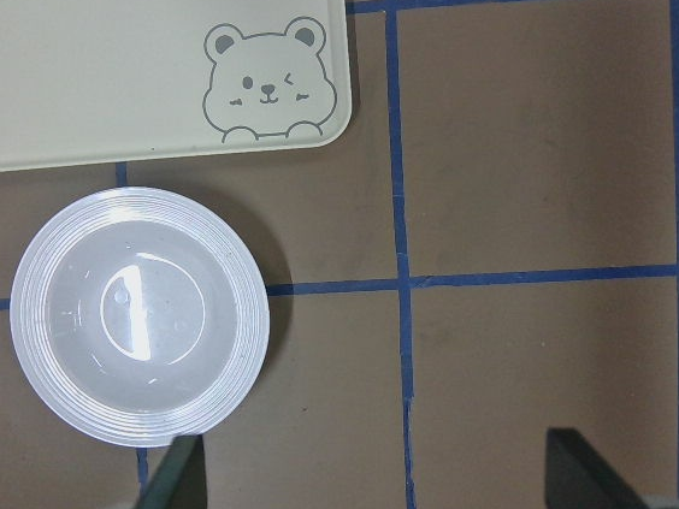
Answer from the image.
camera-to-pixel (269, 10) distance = 47.6 cm.
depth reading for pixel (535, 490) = 50.7 cm.
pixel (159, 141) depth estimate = 49.0 cm.
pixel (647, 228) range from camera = 48.3 cm.
